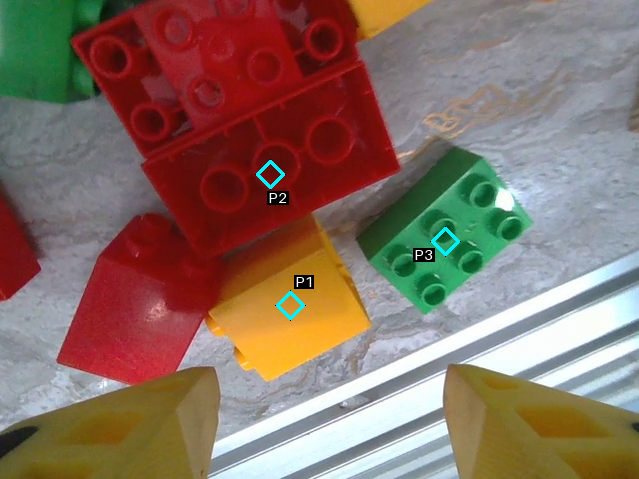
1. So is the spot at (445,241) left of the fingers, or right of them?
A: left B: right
B
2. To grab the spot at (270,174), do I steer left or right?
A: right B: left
B
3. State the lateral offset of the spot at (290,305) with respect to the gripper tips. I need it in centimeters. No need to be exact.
1 centimeter left
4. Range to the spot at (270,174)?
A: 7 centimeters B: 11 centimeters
B
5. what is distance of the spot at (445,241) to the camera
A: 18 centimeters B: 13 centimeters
B
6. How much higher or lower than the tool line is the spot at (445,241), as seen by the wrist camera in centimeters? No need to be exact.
2 centimeters up
